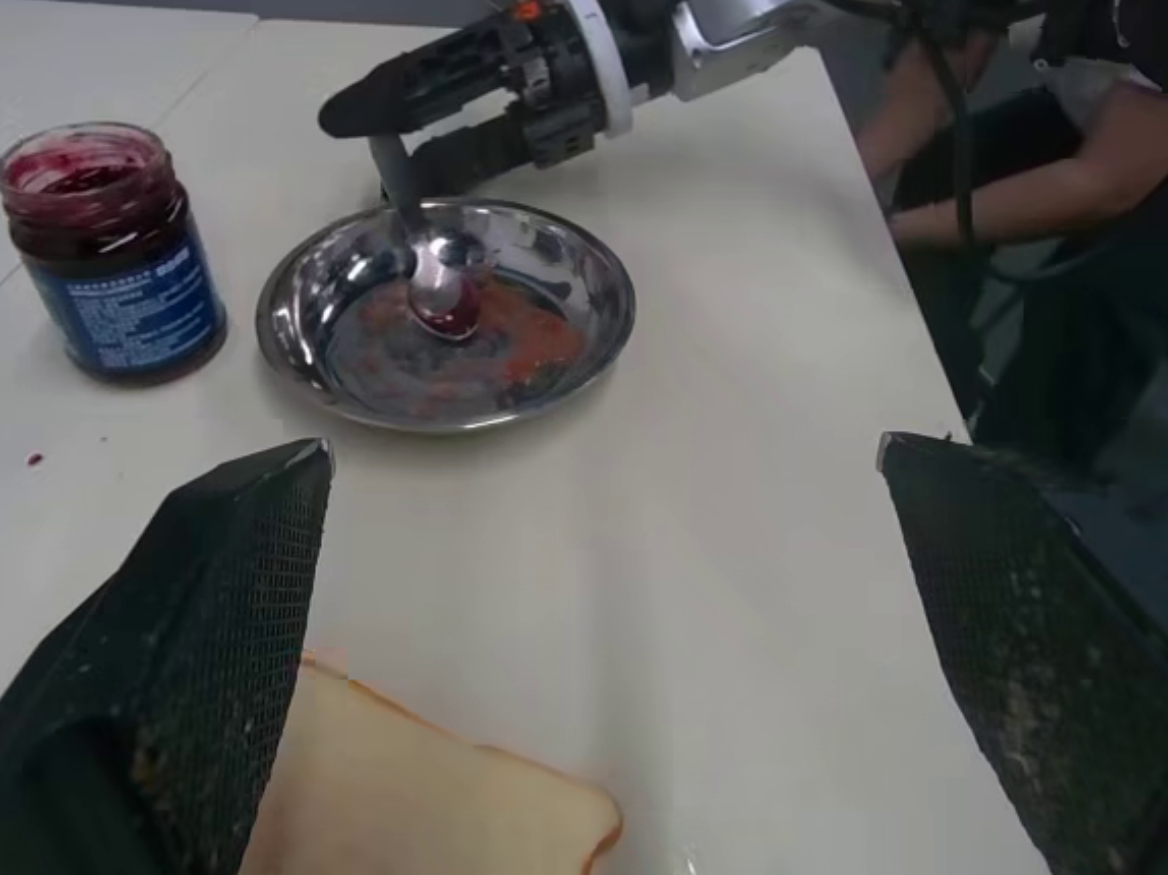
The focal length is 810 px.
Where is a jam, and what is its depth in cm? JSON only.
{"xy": [98, 204], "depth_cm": 24.9}
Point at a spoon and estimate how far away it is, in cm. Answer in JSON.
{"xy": [442, 294], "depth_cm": 32.0}
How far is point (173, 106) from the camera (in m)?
0.46
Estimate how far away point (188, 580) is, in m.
0.07
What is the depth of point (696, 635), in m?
0.23
